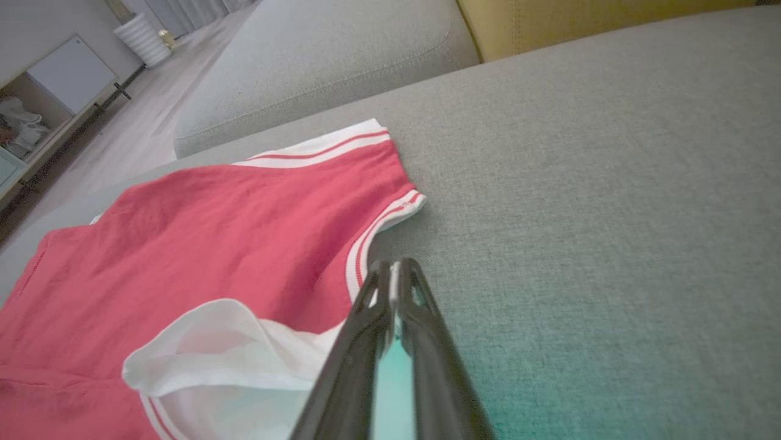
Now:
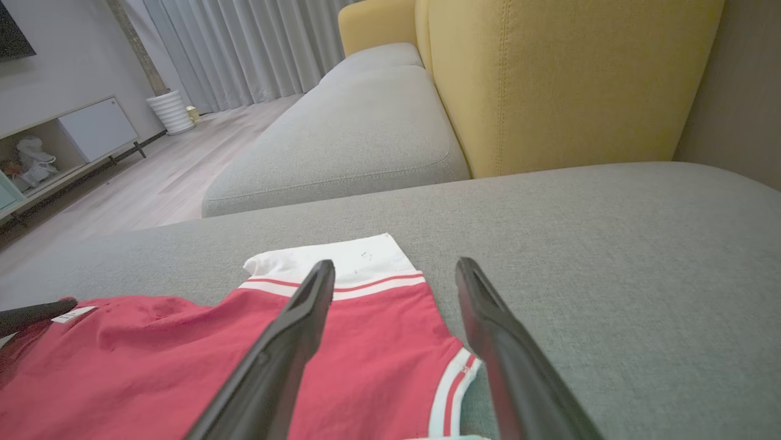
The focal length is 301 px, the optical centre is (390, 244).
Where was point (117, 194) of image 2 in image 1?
[112, 143]
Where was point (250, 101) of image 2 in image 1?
[224, 12]
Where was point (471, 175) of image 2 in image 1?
[480, 58]
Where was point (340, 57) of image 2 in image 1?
out of view
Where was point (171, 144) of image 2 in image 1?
[153, 79]
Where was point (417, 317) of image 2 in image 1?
moved
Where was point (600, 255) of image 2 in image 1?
[668, 159]
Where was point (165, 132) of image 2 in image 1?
[144, 66]
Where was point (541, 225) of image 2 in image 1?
[577, 121]
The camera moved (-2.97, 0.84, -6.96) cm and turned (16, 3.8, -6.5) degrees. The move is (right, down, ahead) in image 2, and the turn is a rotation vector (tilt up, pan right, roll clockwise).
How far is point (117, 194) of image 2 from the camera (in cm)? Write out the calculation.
Match in image 1: (112, 143)
Lens distortion: too large to triangulate
Depth by eye ≈ 184.1 cm
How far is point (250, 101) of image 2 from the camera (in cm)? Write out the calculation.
Match in image 1: (224, 12)
Lens distortion: too large to triangulate
Depth by eye ≈ 357.4 cm
